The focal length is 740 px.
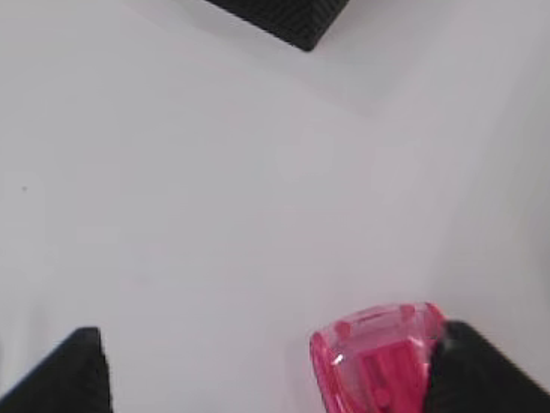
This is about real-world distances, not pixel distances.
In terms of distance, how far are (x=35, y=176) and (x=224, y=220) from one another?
0.206 feet

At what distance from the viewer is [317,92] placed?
24.9 centimetres

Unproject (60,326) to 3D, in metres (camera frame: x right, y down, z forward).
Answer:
(-0.062, 0.035, 0.214)

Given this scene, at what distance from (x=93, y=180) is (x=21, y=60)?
5.6 cm

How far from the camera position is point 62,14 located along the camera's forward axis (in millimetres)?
264

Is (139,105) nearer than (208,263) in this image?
No

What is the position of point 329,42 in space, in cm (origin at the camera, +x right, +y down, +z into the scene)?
(1.9, -5.8, 25.8)

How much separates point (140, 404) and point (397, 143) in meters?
0.11

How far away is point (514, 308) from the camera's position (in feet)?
0.71

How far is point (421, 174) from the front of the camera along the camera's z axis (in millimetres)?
235

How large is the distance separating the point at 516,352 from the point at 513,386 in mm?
121

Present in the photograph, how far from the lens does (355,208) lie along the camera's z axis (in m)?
0.23

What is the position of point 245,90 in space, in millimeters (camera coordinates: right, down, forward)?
(-10, -39, 249)

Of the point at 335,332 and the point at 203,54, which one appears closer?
the point at 335,332

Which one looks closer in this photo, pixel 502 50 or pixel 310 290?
pixel 310 290

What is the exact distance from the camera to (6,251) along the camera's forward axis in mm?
224

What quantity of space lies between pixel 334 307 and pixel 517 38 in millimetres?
119

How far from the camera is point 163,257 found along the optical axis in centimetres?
22.3

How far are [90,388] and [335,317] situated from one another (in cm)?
11.8

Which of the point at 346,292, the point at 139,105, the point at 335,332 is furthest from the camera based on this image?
the point at 139,105

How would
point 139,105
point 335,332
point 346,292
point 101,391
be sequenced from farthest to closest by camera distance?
point 139,105
point 346,292
point 335,332
point 101,391

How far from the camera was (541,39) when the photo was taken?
0.845 ft

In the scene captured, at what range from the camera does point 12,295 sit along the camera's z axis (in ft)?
0.72
